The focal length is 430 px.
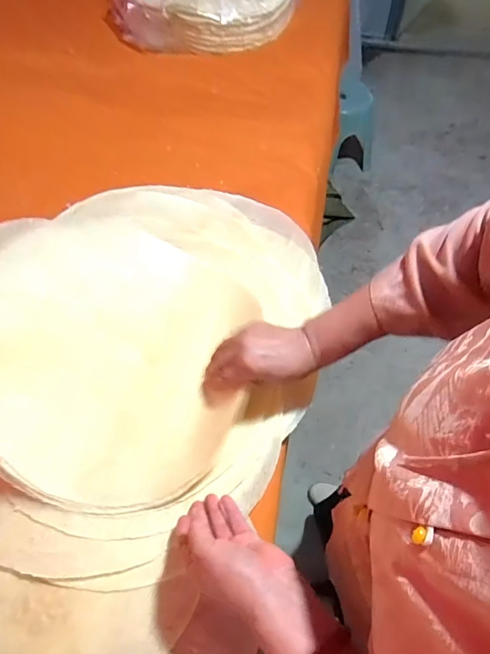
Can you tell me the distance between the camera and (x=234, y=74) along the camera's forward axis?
3.389ft

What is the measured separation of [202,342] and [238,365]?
136 millimetres

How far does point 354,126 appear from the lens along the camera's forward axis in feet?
6.88

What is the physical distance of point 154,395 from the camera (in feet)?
1.87

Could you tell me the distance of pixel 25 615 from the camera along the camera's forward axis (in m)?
0.42

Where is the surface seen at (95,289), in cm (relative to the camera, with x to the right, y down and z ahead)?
(-19.3, -4.2, 58.7)

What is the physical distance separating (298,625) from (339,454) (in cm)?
108.8

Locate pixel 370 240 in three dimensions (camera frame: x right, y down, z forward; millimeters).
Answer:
(531, -340, 1848)

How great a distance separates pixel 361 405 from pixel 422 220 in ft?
3.26

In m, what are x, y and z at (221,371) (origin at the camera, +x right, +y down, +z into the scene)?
(-0.026, 0.058, 0.506)

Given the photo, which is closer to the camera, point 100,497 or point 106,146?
point 100,497

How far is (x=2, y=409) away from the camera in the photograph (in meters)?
0.49

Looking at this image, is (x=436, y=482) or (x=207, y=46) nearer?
(x=436, y=482)

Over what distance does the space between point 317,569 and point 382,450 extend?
3.368 ft

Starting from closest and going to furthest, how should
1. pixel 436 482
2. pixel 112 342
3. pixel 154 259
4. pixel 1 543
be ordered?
pixel 436 482, pixel 1 543, pixel 112 342, pixel 154 259

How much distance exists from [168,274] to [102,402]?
8.12 inches

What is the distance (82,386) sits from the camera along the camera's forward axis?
1.785 ft

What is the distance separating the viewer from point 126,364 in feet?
1.89

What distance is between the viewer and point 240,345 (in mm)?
487

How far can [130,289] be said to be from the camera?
607mm

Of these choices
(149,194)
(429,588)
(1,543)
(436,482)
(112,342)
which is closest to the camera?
(429,588)

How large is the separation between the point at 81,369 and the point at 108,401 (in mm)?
53

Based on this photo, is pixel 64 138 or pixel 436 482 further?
pixel 64 138
